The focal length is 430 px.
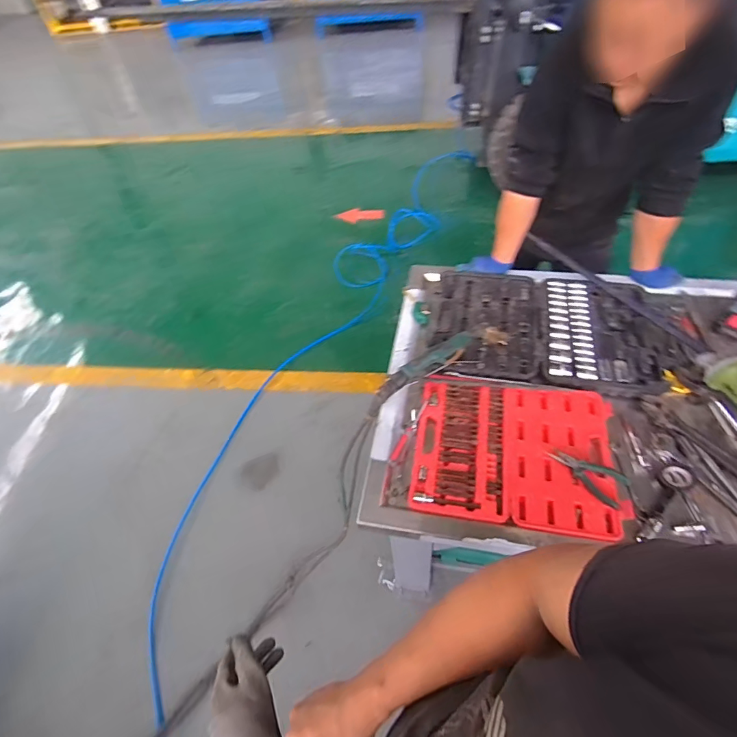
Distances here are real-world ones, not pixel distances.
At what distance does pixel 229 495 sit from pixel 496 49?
203.6cm

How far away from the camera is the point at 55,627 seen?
1.426m

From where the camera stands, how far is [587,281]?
1060 millimetres

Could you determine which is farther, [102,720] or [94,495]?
[94,495]

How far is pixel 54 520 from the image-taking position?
1579mm

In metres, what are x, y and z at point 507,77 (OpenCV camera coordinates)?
(0.584, -1.227, 1.821)

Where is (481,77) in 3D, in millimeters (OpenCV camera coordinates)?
(485, -1250, 1861)

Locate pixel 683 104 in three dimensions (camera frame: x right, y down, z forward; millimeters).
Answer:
(550, -461, 756)

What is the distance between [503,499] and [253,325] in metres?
1.768

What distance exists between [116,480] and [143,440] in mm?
191

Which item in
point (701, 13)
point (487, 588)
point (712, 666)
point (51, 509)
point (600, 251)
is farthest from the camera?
point (51, 509)

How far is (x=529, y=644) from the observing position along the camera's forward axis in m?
0.395

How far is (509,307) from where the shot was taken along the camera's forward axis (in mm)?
1078

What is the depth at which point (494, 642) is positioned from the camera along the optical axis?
1.342 feet

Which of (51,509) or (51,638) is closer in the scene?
(51,638)

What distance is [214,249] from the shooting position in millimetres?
2347

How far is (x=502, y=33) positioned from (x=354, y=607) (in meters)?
2.140

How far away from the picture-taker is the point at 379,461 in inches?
34.67

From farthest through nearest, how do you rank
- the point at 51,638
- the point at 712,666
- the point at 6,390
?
the point at 6,390 → the point at 51,638 → the point at 712,666

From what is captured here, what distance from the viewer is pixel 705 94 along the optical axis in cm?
73.8

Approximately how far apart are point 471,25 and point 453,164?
702 millimetres

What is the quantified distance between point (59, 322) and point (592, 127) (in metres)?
2.517

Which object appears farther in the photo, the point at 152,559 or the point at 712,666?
the point at 152,559
